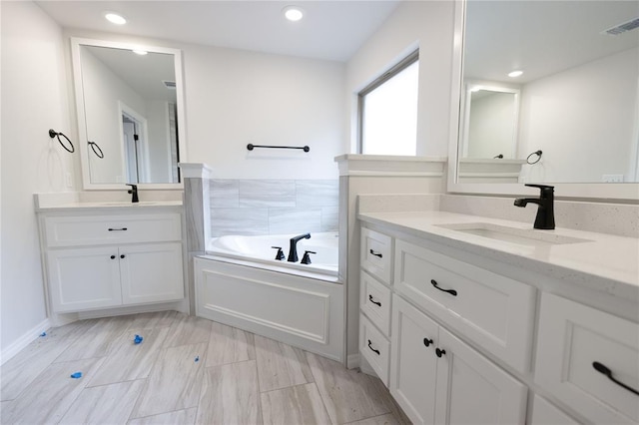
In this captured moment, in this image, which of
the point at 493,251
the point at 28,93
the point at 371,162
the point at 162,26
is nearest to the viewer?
the point at 493,251

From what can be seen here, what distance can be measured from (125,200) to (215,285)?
4.14 feet

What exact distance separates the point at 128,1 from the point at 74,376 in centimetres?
241

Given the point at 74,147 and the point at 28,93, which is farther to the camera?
the point at 74,147

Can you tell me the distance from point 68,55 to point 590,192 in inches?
138

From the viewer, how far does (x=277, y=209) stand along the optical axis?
2822 mm

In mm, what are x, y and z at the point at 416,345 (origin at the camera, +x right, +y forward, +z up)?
(360, 1039, -493)

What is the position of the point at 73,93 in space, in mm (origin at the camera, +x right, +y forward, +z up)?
(-2042, 2328, 990)

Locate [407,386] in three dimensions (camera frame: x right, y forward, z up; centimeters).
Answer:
(35, 110, -68)

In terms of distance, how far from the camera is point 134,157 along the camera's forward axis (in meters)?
2.52

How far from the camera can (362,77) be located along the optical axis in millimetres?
2602

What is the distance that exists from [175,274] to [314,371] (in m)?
1.31

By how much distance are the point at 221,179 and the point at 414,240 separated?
2144mm

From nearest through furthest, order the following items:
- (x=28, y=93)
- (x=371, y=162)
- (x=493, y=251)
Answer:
(x=493, y=251), (x=371, y=162), (x=28, y=93)

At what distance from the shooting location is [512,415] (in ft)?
2.17

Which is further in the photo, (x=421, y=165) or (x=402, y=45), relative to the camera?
(x=402, y=45)

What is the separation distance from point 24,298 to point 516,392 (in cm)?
260

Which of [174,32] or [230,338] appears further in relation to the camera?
[174,32]

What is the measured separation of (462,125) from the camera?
155cm

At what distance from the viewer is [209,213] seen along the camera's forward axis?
233 cm

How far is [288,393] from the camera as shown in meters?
1.39

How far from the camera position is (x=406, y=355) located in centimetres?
110

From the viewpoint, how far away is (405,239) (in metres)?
1.09
